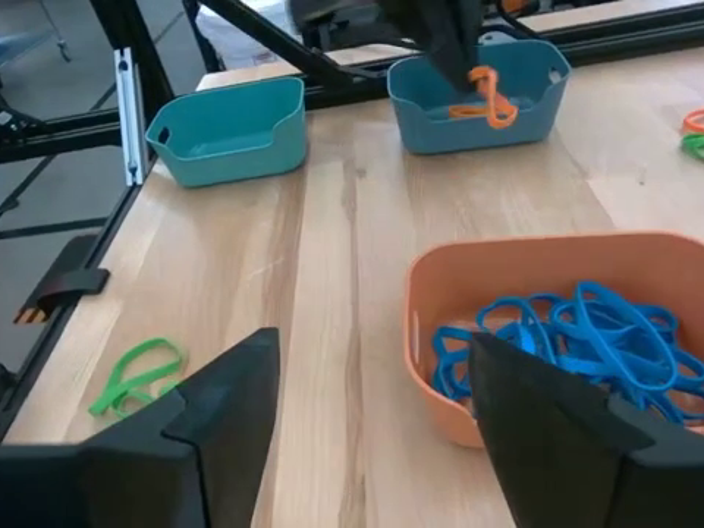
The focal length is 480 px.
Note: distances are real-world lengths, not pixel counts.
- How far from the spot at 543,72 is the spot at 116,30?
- 43.8 cm.
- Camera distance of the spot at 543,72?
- 45.9 cm.
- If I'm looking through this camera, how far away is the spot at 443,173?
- 42.5 cm.
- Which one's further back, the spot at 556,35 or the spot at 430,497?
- The spot at 556,35.
